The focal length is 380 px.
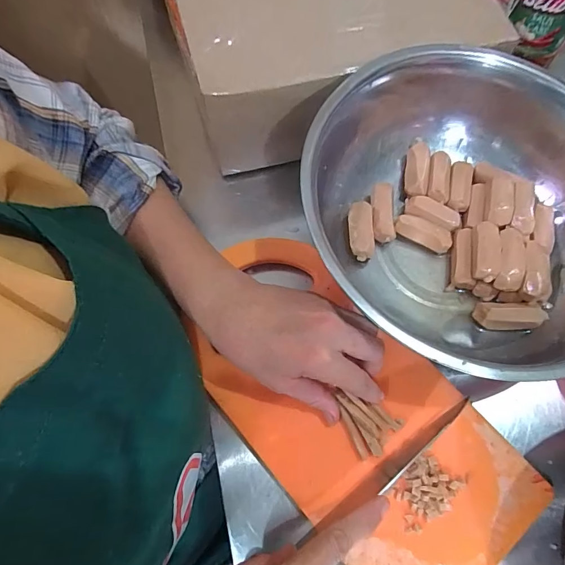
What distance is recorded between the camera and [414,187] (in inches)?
13.18

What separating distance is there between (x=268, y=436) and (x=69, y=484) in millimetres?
132

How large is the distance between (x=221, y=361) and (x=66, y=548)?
5.88 inches

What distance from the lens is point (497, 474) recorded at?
0.817 feet

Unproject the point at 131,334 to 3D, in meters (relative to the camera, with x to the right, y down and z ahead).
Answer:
(-0.079, 0.029, 0.208)

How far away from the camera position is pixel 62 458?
0.566ft

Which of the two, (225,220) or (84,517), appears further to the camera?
(225,220)

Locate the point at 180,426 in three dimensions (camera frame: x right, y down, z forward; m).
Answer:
(-0.058, 0.084, 0.220)

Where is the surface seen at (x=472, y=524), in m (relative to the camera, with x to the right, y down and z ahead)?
(0.130, 0.166, 0.236)

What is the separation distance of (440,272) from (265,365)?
180 mm

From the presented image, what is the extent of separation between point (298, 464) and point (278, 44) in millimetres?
305

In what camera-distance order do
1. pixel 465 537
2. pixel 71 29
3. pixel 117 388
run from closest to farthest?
pixel 117 388 → pixel 465 537 → pixel 71 29

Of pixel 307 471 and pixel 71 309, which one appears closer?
pixel 71 309

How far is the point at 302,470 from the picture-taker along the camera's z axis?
26.1 centimetres

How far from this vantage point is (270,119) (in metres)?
0.324

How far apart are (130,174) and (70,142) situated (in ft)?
0.125

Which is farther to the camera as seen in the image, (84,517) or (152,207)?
(152,207)

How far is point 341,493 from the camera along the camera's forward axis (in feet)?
0.829

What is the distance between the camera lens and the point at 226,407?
278 mm

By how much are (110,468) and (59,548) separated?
35 millimetres

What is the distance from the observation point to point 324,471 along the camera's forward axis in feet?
0.852

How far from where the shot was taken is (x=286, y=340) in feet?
0.734

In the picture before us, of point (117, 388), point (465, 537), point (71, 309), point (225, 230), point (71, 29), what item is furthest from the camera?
point (71, 29)
